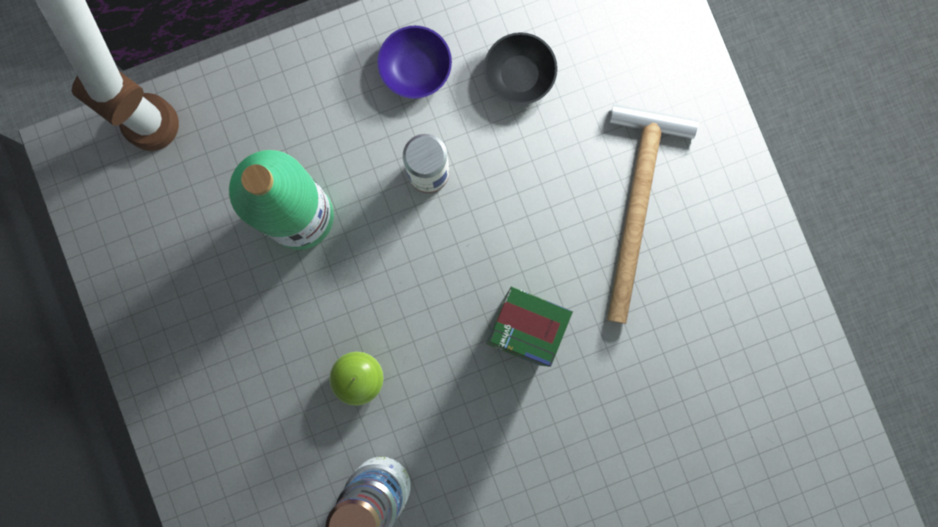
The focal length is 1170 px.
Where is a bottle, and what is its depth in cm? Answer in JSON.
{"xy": [281, 200], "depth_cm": 124.0}
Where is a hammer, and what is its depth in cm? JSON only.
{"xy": [640, 192], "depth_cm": 148.6}
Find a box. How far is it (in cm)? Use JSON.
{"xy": [529, 327], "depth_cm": 128.2}
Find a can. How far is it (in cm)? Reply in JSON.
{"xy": [426, 162], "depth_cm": 137.9}
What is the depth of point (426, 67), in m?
1.520
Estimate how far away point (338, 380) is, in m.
1.435
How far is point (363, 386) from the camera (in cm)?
143.1
